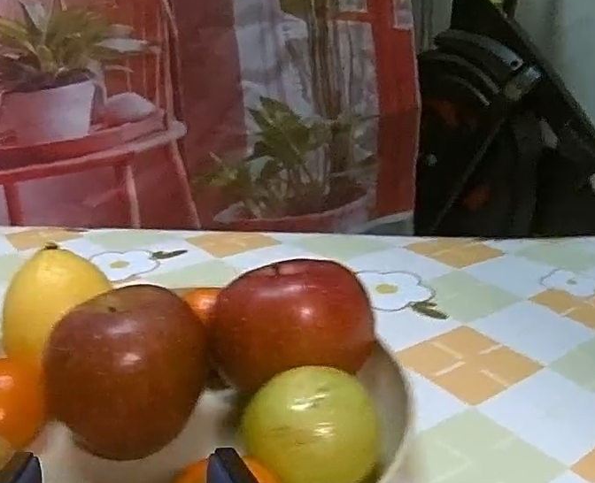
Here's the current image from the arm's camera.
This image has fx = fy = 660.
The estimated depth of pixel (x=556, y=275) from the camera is 40 cm.
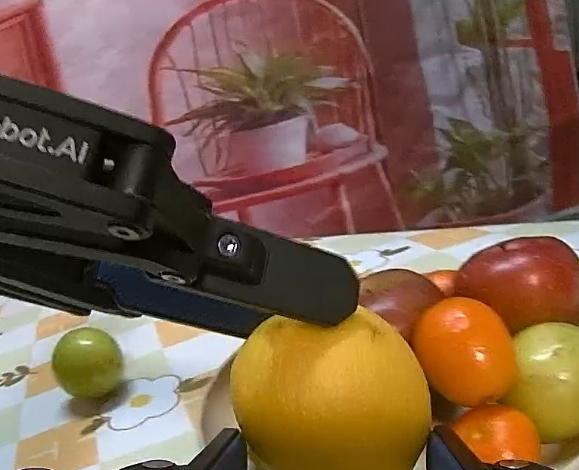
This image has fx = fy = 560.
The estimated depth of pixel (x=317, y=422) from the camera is 12 cm.
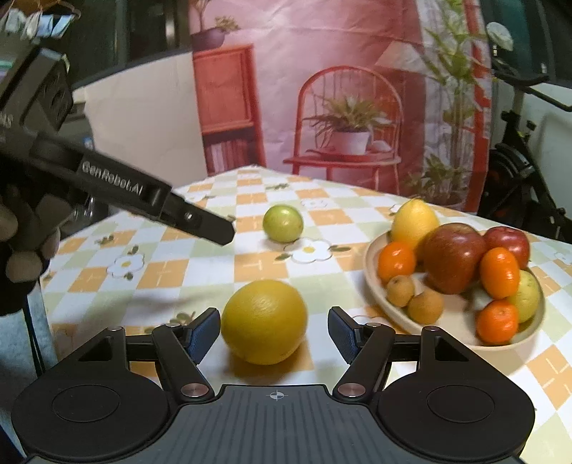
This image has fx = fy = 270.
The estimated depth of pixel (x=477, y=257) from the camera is 17 cm.
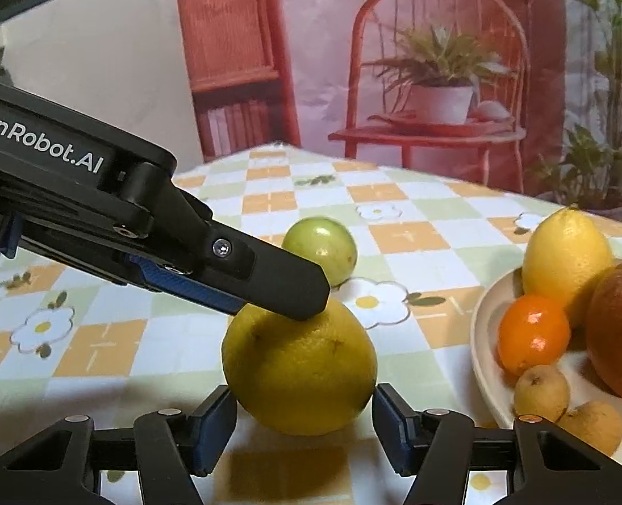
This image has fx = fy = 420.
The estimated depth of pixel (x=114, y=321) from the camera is 26 cm.
